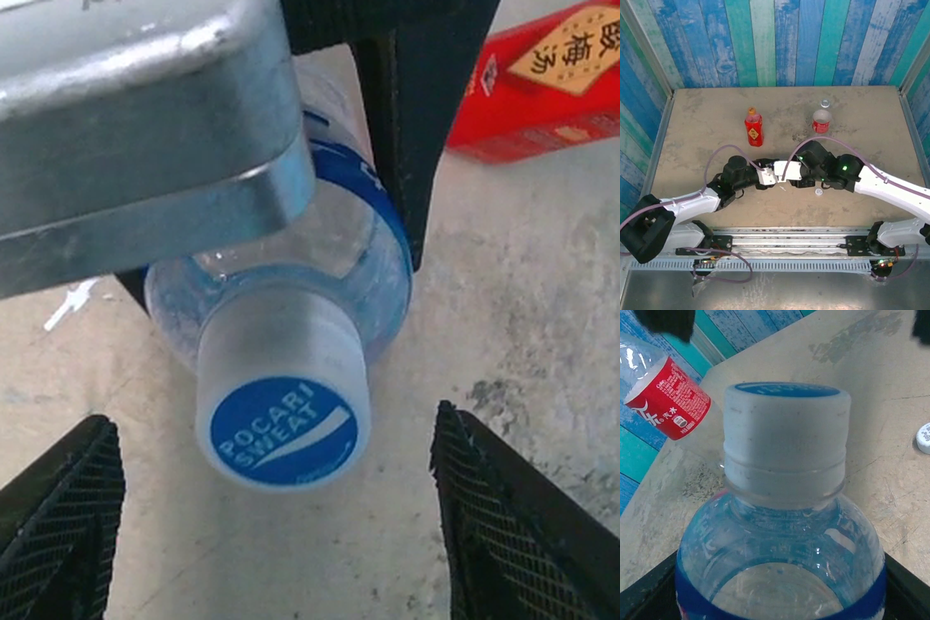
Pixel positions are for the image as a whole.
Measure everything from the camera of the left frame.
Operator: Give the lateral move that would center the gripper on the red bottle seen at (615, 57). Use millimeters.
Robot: 144 mm to the right, approximately.
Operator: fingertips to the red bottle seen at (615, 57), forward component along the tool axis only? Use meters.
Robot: 0.209 m more.
